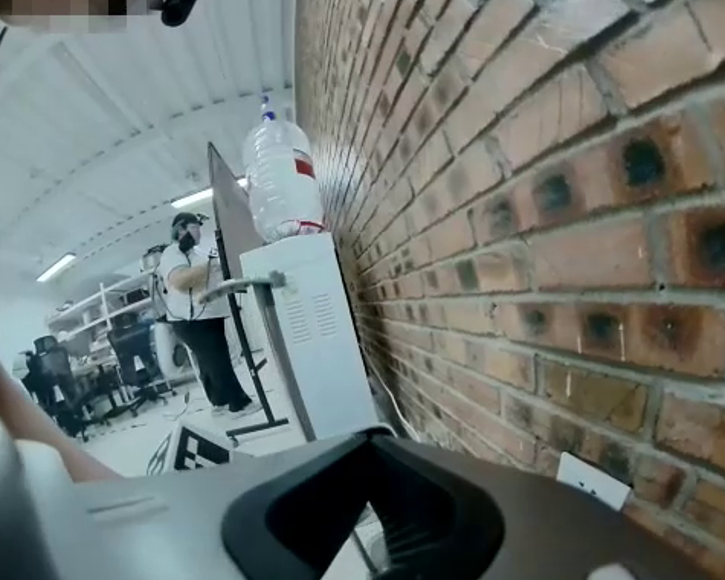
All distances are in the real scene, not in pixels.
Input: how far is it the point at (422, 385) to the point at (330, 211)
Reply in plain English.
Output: The distance from the point at (422, 385) to the point at (330, 211) is 1046 mm.
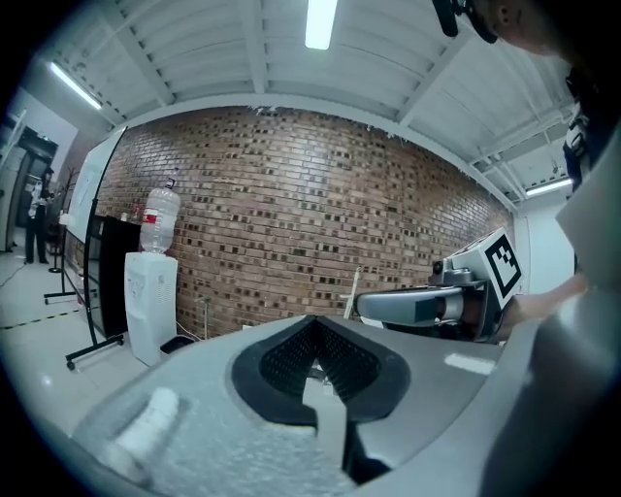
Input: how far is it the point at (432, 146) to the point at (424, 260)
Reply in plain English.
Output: The distance from the point at (432, 146) to the point at (424, 260) is 1462 mm.
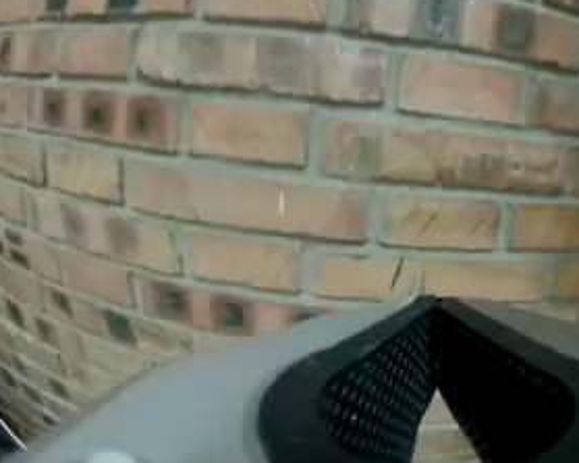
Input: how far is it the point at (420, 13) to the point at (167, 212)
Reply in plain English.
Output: The distance from the point at (420, 13) to the point at (167, 212) is 297 mm.
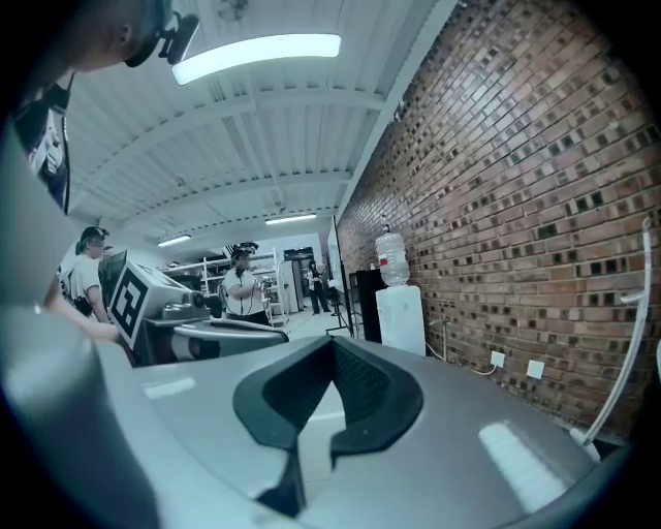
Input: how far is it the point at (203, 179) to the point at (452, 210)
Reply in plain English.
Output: The distance from the point at (203, 179) to the point at (452, 210) is 3300 mm.
